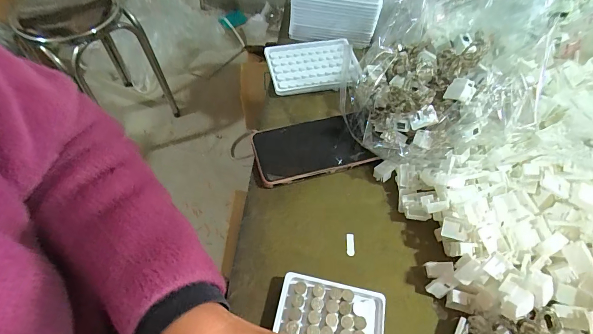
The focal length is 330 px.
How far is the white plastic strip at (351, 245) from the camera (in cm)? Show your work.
Opposite edges: (350, 233), (350, 256)
Actual size: about 2.4 cm
Apparent size = 256 - 233 = 23 px
Depth = focal length * actual size / apparent size = 330 * 2.4 / 23 = 34.4 cm
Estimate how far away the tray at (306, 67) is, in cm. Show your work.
Opposite edges: (269, 71), (357, 60)
Actual size: about 13.1 cm
Apparent size = sqrt((357 - 269)^2 + (71 - 60)^2) = 89 px
Depth = focal length * actual size / apparent size = 330 * 13.1 / 89 = 48.6 cm
